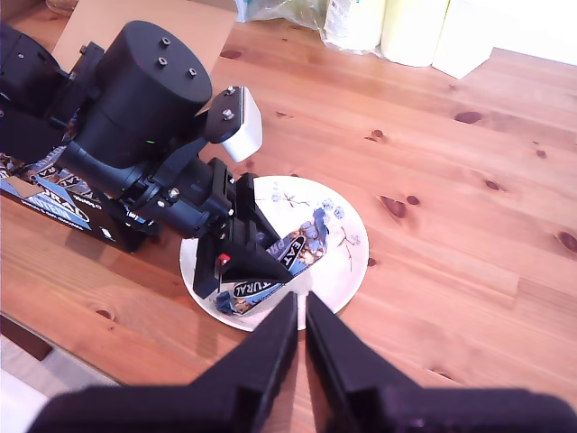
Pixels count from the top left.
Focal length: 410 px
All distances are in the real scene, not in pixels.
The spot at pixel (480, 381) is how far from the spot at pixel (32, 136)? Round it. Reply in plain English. approx 16 in
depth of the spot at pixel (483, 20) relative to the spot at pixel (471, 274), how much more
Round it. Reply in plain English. Depth difference is 6 in.
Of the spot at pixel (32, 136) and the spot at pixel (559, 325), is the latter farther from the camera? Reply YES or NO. YES
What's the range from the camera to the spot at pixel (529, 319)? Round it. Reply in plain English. The spot at pixel (529, 319) sits about 16 in away.
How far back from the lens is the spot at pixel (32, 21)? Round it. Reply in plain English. Maybe 32 in.
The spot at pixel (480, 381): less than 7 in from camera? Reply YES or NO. NO
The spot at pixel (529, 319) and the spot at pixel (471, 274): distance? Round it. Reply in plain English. About 3 in, straight-line.
